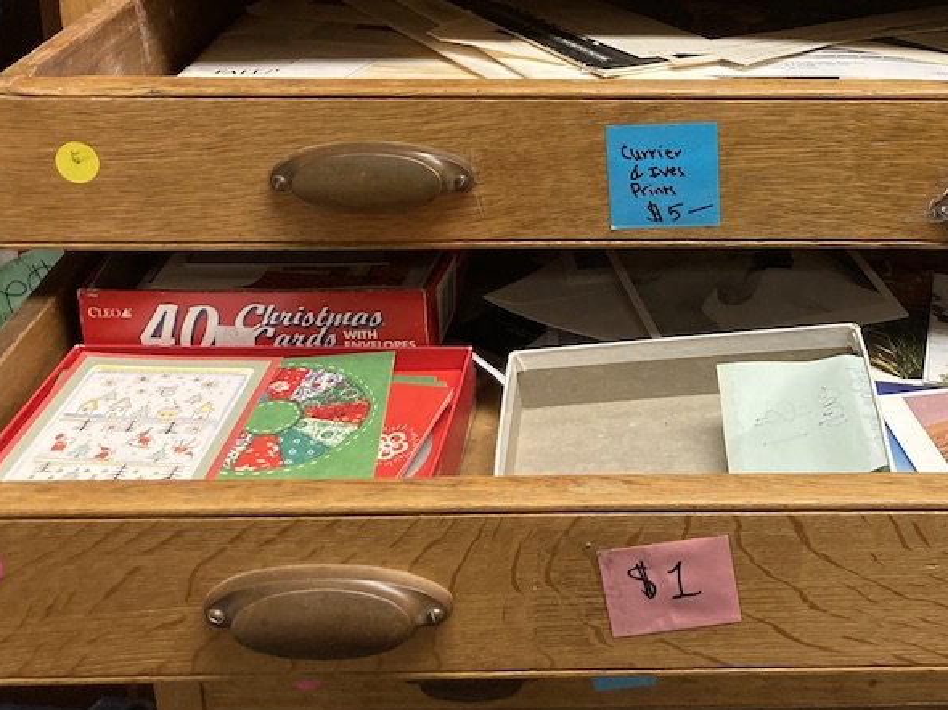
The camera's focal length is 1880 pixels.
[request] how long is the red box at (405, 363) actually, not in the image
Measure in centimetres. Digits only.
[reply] 29.7
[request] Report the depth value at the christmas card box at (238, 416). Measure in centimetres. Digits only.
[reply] 115.3
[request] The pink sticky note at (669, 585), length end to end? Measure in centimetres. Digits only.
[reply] 7.0
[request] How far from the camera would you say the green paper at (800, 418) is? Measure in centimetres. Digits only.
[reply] 116.0
